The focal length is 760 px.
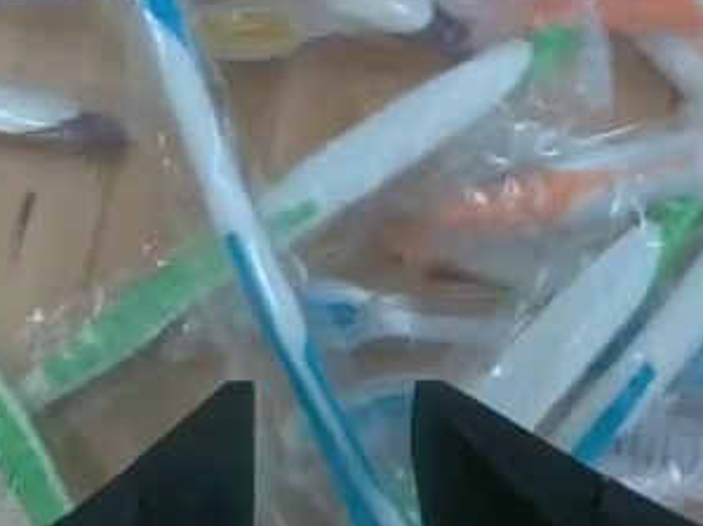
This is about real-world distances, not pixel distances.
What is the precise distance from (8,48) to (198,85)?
0.062m

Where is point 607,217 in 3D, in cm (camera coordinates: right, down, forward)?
(4.8, -0.9, 15.0)

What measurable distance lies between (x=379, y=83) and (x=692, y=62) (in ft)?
0.231

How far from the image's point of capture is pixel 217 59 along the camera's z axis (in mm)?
173

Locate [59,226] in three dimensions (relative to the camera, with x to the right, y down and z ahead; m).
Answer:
(-0.063, -0.008, 0.158)

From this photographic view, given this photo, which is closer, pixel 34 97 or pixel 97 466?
pixel 97 466

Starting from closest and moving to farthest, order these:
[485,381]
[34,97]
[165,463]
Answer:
[165,463] → [485,381] → [34,97]

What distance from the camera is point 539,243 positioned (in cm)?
15.4

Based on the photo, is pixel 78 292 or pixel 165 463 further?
pixel 78 292

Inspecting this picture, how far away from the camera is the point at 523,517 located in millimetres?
71

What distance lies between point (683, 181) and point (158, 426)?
0.363 feet

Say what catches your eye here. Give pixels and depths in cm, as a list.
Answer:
- blue-and-white toothbrush [259, 290]: 13.0 cm

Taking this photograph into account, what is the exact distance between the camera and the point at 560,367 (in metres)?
0.134

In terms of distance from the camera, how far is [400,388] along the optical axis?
14.8cm

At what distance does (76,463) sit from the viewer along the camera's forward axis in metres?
0.144

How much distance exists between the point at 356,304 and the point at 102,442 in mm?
57

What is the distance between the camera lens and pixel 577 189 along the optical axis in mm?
155

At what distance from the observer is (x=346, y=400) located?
14.6 cm
